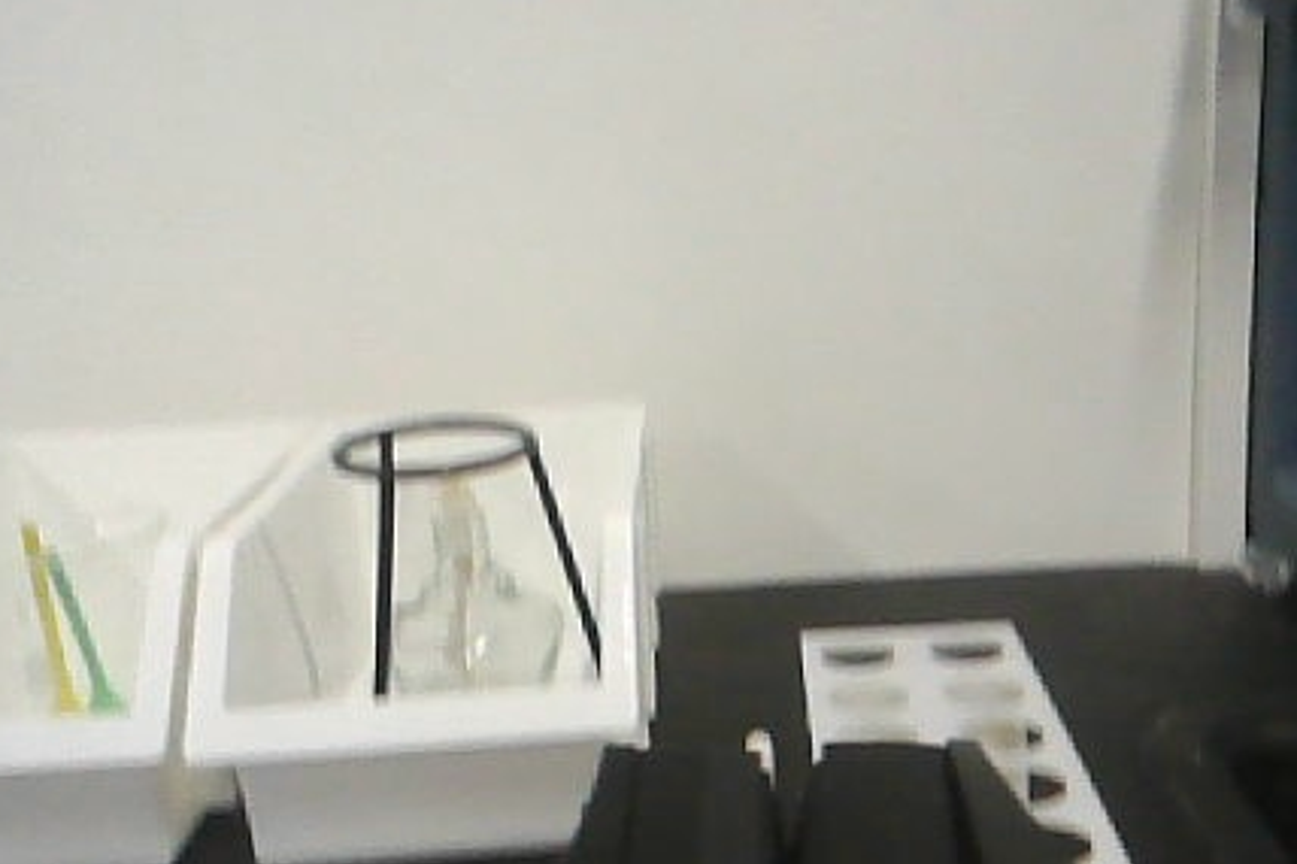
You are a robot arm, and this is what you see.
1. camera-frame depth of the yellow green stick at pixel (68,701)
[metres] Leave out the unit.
0.624
